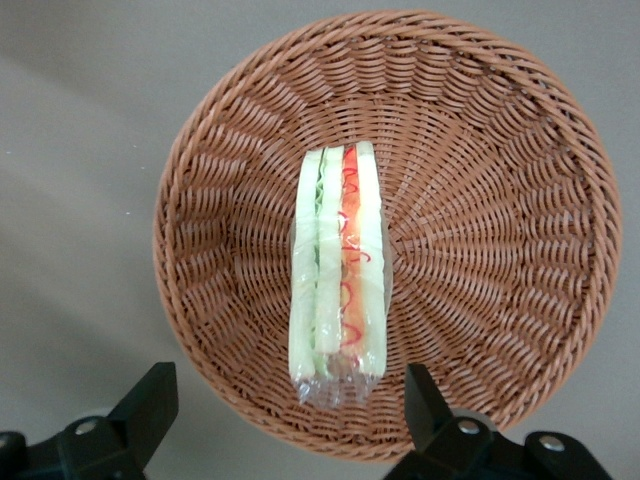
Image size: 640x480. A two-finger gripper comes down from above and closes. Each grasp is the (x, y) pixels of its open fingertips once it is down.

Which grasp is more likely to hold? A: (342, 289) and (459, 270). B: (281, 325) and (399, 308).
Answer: B

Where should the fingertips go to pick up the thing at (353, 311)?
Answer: [[262, 319], [420, 306]]

